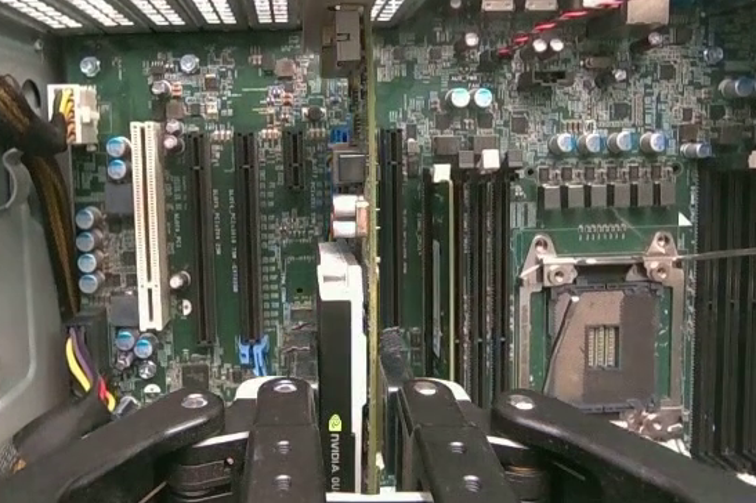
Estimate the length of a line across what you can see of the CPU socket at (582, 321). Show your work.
True size ~ 7.5 cm
Opposite edges: (520, 321), (682, 321)
Size in the image = 682 - 520 = 162 px
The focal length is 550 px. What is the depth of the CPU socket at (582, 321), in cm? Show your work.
Depth = focal length * true size / size in the image = 550 * 7.5 / 162 = 25.5 cm
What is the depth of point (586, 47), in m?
0.236
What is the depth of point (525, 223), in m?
0.239
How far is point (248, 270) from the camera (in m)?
0.233
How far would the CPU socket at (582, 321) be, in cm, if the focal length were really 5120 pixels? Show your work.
Depth = focal length * true size / size in the image = 5120 * 7.5 / 162 = 237.0 cm
